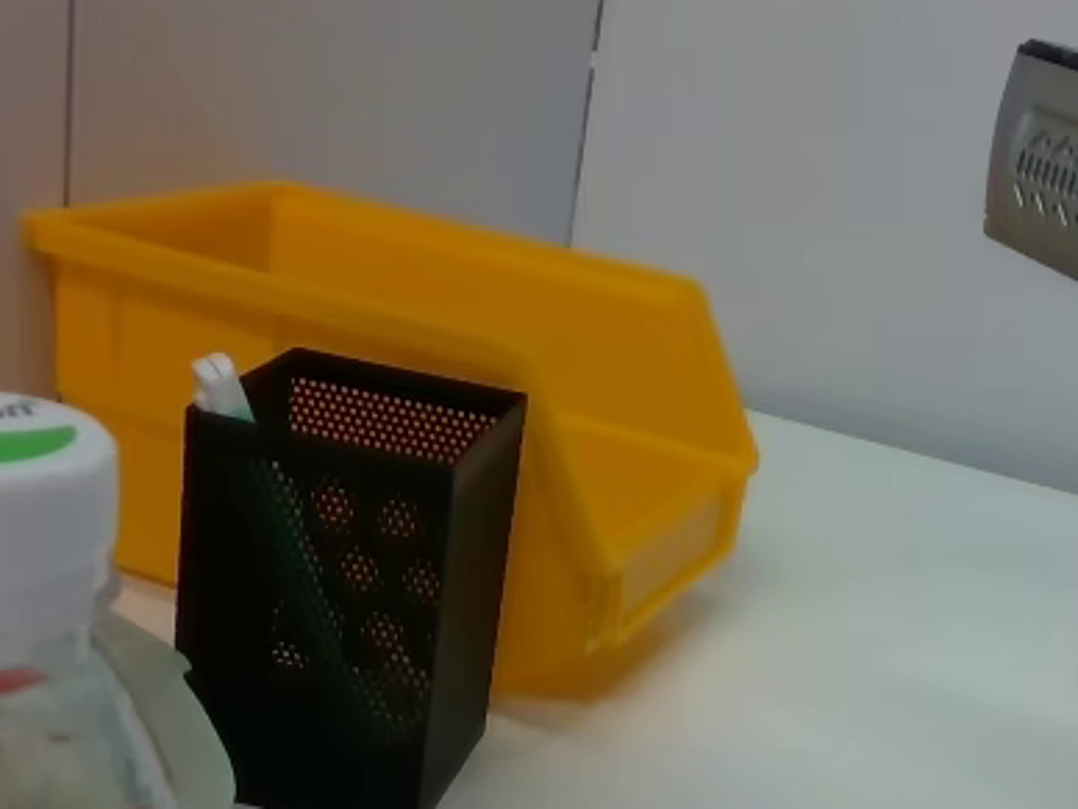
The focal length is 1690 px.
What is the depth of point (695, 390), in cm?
61.3
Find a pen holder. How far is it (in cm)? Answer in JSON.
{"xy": [345, 521], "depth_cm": 42.8}
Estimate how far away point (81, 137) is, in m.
0.559
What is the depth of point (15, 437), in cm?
18.8
